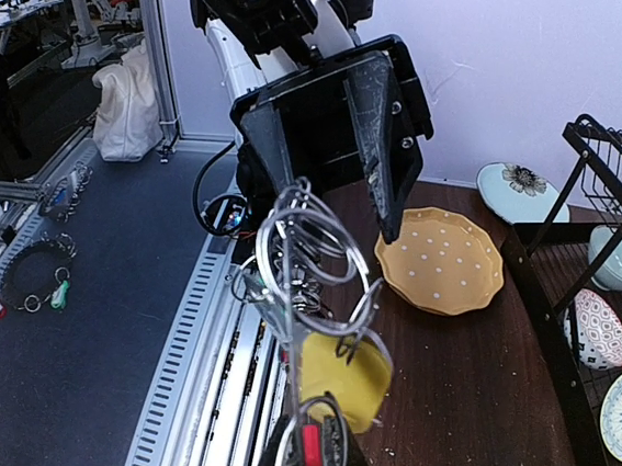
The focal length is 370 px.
How far off is the point at (348, 116) from whoever took this picture?
approximately 18.3 centimeters
Tell me the distance from the viewpoint to the point at (64, 373).
approximately 37.7 centimeters
What's farther from the viewpoint: the point at (41, 75) or the point at (173, 177)?
the point at (41, 75)
The point at (533, 99) is it farther from camera than the point at (591, 432)?
yes
What's the camera's distance to the point at (29, 82)?
approximately 277.9 centimeters
